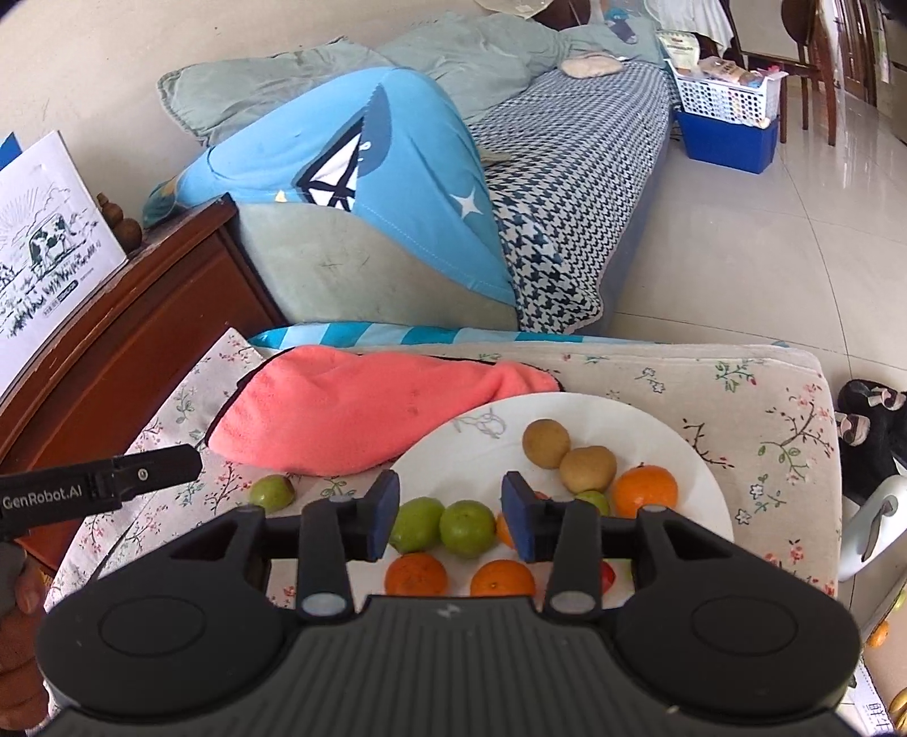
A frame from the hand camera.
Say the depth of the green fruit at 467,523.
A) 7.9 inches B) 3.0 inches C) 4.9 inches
A

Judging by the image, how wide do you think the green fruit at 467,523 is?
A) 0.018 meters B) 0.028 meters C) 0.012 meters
B

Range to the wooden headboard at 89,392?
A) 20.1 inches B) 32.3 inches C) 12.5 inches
C

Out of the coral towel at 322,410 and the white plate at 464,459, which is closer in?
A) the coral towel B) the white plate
B

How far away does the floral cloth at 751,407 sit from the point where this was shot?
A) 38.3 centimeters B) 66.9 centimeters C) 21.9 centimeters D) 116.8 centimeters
C

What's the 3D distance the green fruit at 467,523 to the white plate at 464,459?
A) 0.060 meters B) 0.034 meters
A

